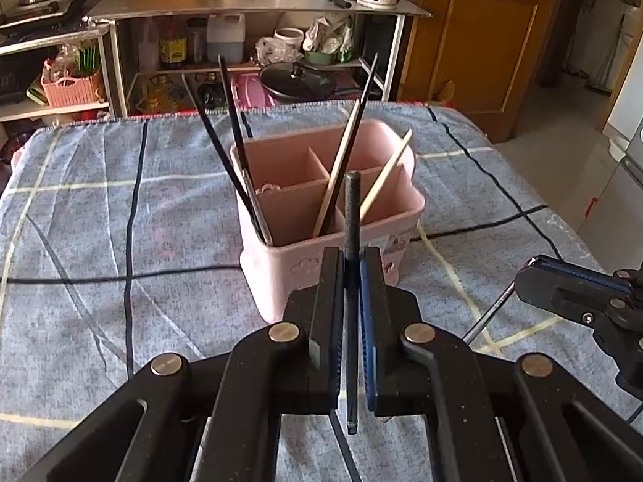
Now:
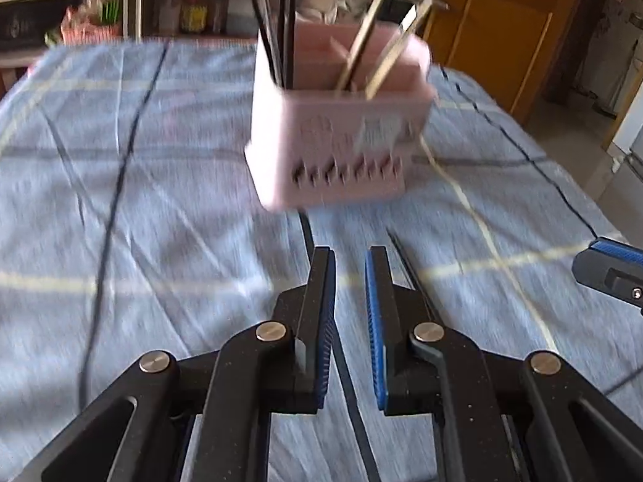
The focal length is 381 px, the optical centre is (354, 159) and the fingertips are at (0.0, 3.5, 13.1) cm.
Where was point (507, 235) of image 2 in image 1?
[499, 314]
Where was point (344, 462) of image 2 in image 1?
out of view
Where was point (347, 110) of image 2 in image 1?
[333, 244]
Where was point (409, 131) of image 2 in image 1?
[398, 241]
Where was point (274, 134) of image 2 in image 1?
[265, 276]
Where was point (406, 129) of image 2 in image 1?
[394, 241]
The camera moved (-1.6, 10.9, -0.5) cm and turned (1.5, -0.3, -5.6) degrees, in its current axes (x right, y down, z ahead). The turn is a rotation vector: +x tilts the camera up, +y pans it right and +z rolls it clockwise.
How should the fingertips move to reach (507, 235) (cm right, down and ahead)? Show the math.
Same point in image 1: (499, 314)
Lens distortion: too large to triangulate
Estimated depth ≈ 35.0 cm
Right of the camera ≈ 15.2 cm
Down from the camera ≈ 7.5 cm
Offset = (right, down, depth) - fingertips = (15.2, 7.5, 35.0) - (0.0, 3.5, 13.1) = (15.2, 4.0, 21.9) cm
Between the fingers? no
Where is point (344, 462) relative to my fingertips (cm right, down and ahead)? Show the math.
Same point in image 1: out of view, so can't triangulate
Estimated depth ≈ 16.3 cm
Right of the camera ≈ -0.5 cm
Down from the camera ≈ 17.0 cm
Offset = (right, down, depth) - fingertips = (-0.5, 17.0, 16.3) - (0.0, 3.5, 13.1) = (-0.5, 13.5, 3.2) cm
Between the fingers? no
